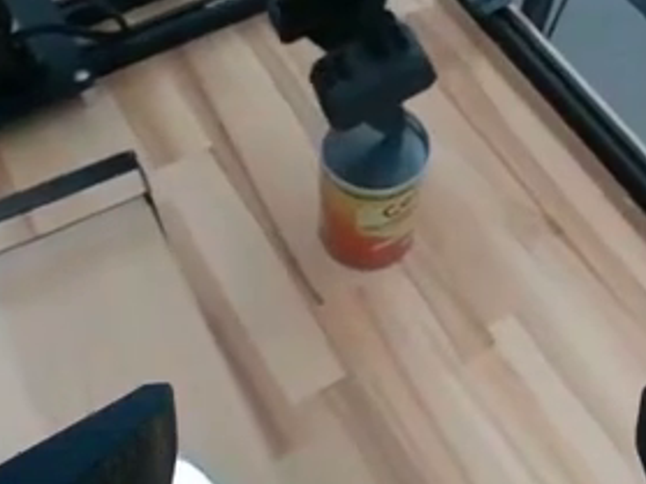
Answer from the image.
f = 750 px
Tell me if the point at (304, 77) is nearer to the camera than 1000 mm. Yes
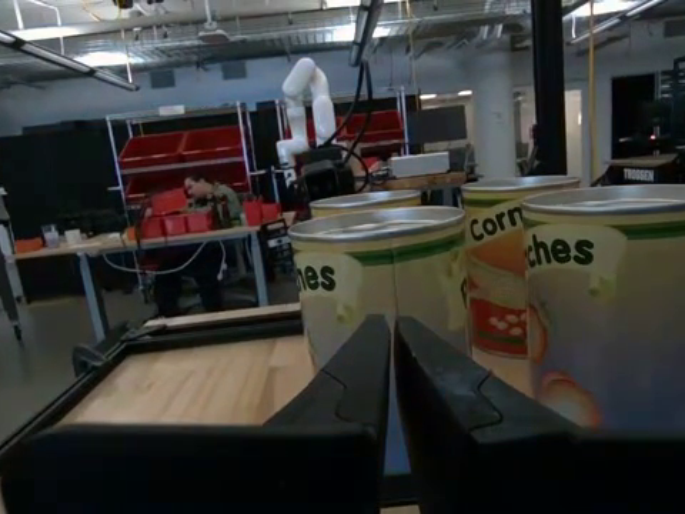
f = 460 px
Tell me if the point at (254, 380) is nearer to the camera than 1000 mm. Yes
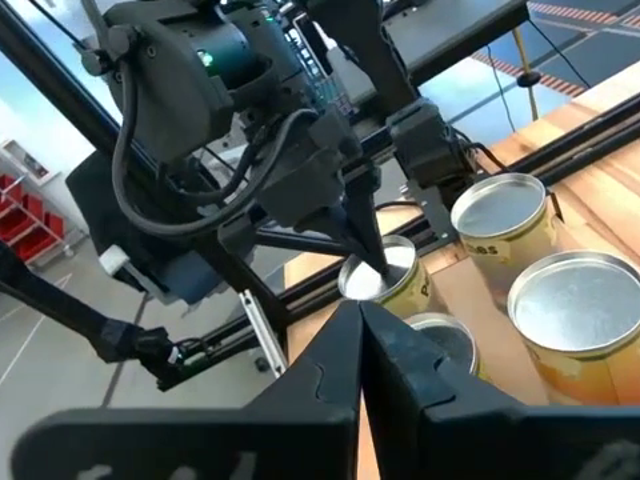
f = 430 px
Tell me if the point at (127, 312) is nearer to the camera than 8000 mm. Yes
